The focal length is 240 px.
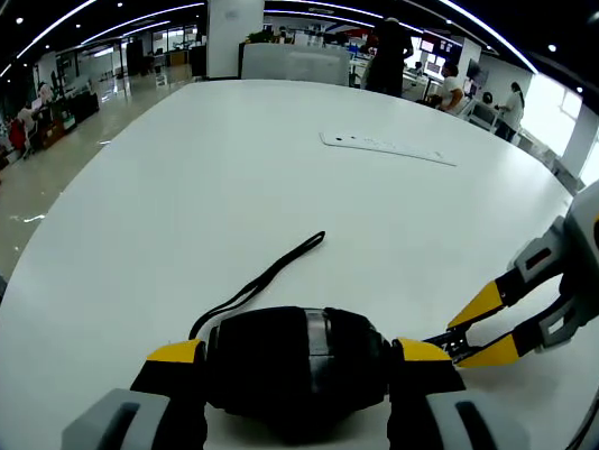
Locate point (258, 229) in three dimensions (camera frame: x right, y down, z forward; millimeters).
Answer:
(-41, 4, 240)

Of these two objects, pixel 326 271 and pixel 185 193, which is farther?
pixel 185 193

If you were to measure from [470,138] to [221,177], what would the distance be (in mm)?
806

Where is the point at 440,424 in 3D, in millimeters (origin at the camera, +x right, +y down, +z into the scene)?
(41, 57, 42)

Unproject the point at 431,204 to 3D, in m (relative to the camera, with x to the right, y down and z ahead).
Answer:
(0.186, -0.031, 0.303)

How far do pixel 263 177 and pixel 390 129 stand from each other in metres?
0.372

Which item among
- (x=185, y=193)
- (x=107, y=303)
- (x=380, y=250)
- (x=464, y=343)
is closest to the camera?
(x=464, y=343)

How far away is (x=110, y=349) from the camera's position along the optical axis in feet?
0.427

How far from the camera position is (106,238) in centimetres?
21.2

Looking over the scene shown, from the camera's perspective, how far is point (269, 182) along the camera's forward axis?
301 mm

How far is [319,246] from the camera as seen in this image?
230 millimetres

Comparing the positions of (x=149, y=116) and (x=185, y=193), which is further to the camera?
(x=149, y=116)

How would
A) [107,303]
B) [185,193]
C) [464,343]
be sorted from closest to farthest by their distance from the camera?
[464,343], [107,303], [185,193]

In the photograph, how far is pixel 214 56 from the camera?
11.485ft

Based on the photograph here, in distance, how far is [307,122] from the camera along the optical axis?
18.61 inches

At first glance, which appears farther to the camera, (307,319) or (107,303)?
(107,303)

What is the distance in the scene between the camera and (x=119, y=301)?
163 mm

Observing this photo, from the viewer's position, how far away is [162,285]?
182mm

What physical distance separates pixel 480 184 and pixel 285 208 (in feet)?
1.333

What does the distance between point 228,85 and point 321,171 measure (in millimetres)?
677

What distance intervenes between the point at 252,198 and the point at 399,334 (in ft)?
0.693

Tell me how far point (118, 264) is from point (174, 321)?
0.320 ft

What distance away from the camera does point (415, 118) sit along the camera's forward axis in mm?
646
